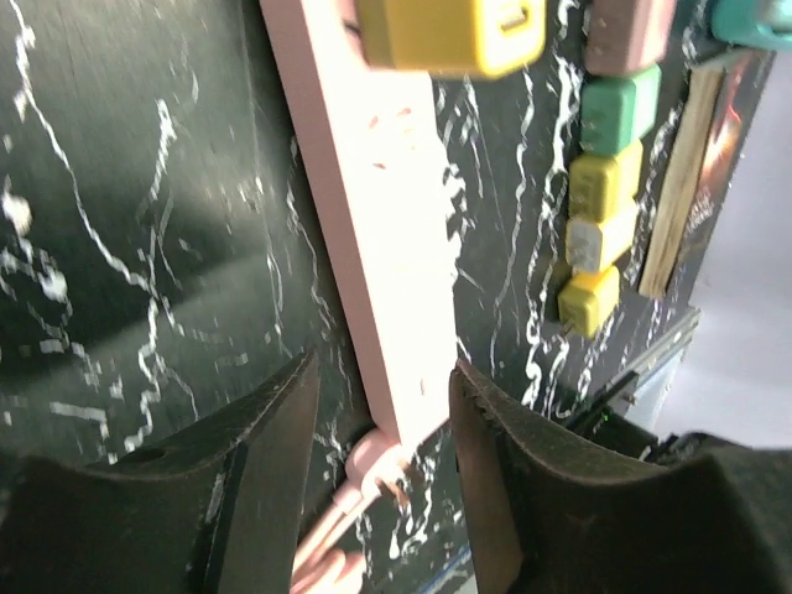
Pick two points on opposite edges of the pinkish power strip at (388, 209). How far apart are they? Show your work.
Actual size ≈ 5.0 cm
Edge pixels: (322, 228), (444, 195)
Apparent size = √((444 - 322)² + (228 - 195)²) = 126 px
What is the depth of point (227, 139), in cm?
15.4
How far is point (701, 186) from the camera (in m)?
0.455
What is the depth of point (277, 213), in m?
0.177
